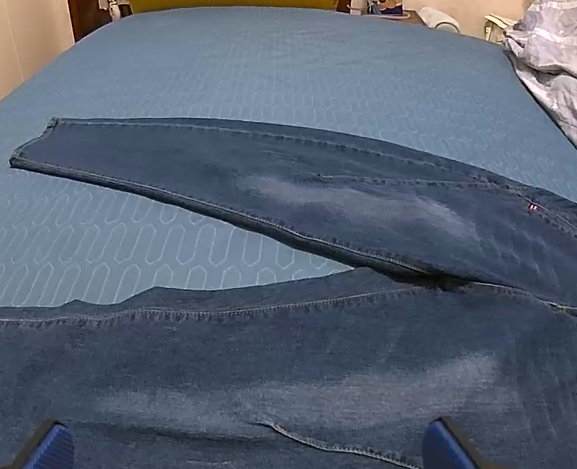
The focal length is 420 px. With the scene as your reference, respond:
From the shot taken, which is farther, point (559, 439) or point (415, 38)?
point (415, 38)

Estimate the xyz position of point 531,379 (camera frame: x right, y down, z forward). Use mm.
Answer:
(234, 125, 337)

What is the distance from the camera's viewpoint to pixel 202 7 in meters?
1.491

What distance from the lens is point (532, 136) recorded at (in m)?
0.793

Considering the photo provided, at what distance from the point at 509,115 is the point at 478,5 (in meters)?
1.615

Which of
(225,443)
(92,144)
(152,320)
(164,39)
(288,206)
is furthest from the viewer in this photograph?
(164,39)

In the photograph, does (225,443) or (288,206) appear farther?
(288,206)

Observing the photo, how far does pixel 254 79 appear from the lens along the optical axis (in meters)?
0.837

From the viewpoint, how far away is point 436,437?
0.333ft

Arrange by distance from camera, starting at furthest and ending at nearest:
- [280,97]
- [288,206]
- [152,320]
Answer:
1. [280,97]
2. [288,206]
3. [152,320]

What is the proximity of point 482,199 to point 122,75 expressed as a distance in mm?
786

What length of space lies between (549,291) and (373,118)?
43.1 cm

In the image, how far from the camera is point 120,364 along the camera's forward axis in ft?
1.073

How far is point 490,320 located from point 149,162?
47.2 centimetres

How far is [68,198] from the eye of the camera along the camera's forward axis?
0.514 metres

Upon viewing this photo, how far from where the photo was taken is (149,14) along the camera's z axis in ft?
4.737

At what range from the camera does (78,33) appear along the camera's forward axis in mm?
2173

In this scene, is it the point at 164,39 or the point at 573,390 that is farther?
the point at 164,39

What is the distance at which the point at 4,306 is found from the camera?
1.200ft

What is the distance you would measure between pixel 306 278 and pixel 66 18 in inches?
100.33

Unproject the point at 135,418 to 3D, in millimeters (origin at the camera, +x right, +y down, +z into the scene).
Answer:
(-120, 142, 295)

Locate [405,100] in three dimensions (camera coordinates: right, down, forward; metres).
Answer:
(0.239, -0.279, 0.817)

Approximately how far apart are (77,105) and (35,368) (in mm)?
609
